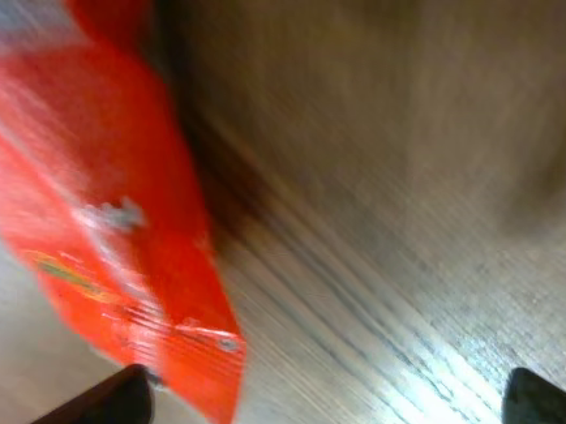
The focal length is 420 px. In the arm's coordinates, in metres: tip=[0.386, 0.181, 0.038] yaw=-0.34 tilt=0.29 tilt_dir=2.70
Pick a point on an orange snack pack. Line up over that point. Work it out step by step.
Orange snack pack: at (44, 102)
Going straight down, the gripper lands at: (365, 293)
Error right in the picture ≈ -0.062 m
Error up in the picture ≈ 0.060 m
Picture right, in the arm's axes = (cos(yaw), sin(yaw)) = (cos(-0.34), sin(-0.34)) = (0.943, -0.333)
Picture up, in the arm's axes = (-sin(yaw), cos(yaw)) = (0.333, 0.943)
Move = error right × picture right + error up × picture up = -0.062 × (0.943, -0.333) + 0.060 × (0.333, 0.943) = (-0.038, 0.077) m
Goal = tip + move = (0.386, 0.181) + (-0.038, 0.077) = (0.348, 0.258) m
Distance to move = √((-0.038)² + 0.077²) = 0.086 m
Already lined up (within 0.02 m)? 0.086 ≥ 0.02, so no
